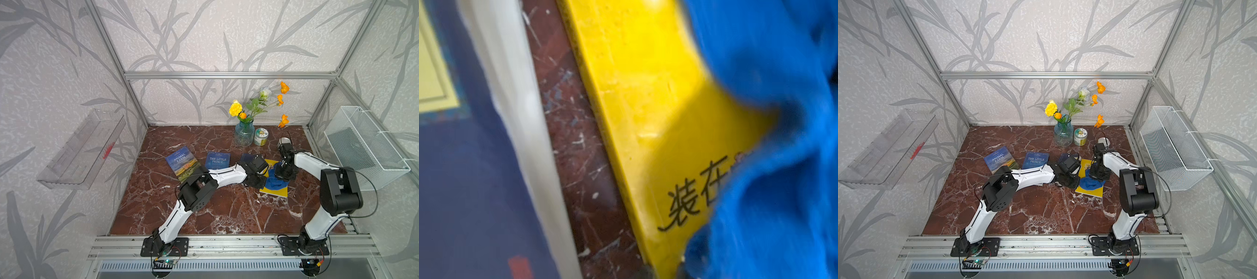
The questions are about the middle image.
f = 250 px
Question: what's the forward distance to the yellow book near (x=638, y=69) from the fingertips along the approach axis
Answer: Still 2.4 cm.

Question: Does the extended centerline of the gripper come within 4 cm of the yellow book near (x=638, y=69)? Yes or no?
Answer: No.

